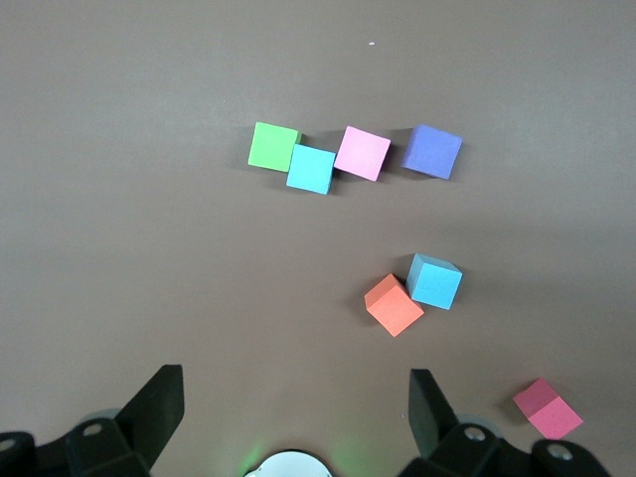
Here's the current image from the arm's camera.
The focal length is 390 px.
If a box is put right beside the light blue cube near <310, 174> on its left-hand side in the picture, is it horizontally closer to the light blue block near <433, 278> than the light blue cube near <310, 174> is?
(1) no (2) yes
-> (1)
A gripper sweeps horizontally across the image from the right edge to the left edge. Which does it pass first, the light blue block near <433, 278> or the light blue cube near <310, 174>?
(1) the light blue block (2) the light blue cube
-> (1)
